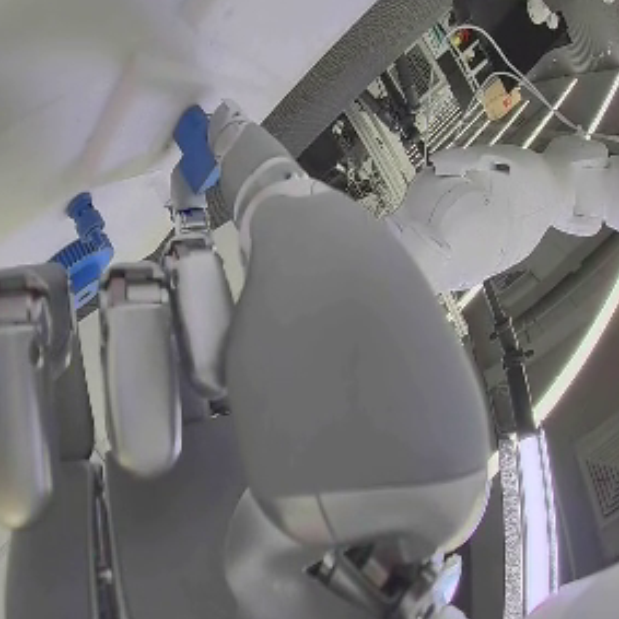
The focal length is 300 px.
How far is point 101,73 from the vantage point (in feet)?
0.21

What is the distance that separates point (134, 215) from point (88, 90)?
13.5 cm

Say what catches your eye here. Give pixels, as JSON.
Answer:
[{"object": "small blue peg", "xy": [193, 136]}]

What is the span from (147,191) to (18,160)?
0.11m

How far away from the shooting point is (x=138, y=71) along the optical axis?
76mm

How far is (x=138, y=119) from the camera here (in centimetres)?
9.8

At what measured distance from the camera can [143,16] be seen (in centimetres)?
5.8

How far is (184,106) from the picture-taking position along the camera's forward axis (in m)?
0.12

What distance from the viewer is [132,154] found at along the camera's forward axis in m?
0.12

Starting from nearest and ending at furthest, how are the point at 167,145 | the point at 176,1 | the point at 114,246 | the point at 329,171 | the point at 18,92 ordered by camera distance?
the point at 18,92 → the point at 176,1 → the point at 167,145 → the point at 114,246 → the point at 329,171

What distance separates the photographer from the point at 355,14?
0.16 m

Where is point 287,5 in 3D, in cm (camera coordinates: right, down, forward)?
(-0.6, -10.9, 10.4)

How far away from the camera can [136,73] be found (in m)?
0.08

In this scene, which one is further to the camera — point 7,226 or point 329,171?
point 329,171

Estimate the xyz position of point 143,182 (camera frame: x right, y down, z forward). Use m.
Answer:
(-0.100, -0.059, 0.153)

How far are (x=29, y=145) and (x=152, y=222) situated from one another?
0.18 metres

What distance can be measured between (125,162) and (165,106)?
0.03 metres

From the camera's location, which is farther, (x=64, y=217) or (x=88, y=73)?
(x=64, y=217)
